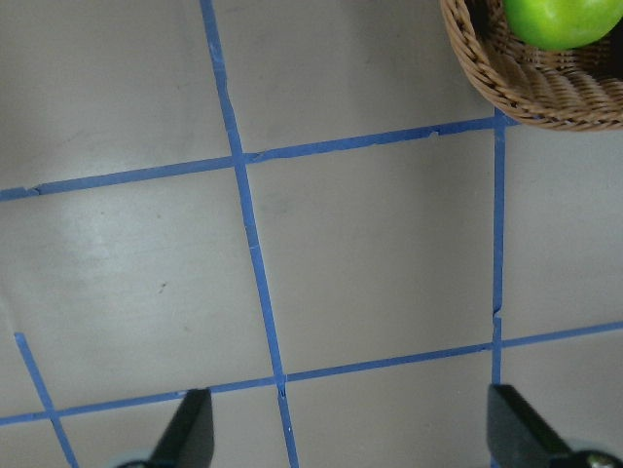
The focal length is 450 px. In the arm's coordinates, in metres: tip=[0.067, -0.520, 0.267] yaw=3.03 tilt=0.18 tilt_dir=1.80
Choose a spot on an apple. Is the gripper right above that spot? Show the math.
Apple: at (550, 24)
Where the gripper would land: (308, 214)
Offset right in the picture ≈ 0.173 m
Offset up in the picture ≈ 0.150 m
Picture right, in the arm's axes = (cos(yaw), sin(yaw)) = (cos(3.03), sin(3.03)) = (-0.994, 0.111)
Picture up, in the arm's axes = (-sin(yaw), cos(yaw)) = (-0.111, -0.994)
Move = offset right * picture right + offset up * picture up = 0.173 * (-0.994, 0.111) + 0.150 * (-0.111, -0.994) = (-0.189, -0.130) m
Target = tip + move = (0.067, -0.520) + (-0.189, -0.130) = (-0.122, -0.650) m
Length of the move = sqrt((-0.189)^2 + (-0.130)^2) = 0.229 m
Lined up (within 0.02 m)? 0.229 >= 0.02, so no
